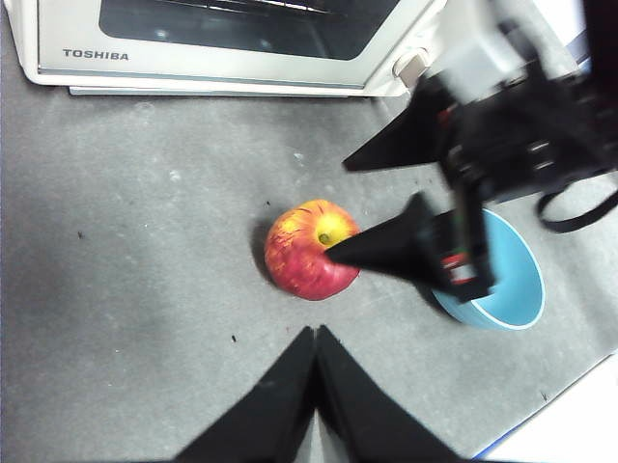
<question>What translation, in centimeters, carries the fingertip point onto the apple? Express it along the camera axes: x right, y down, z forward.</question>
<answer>(-0.4, -3.3, 18.9)</answer>
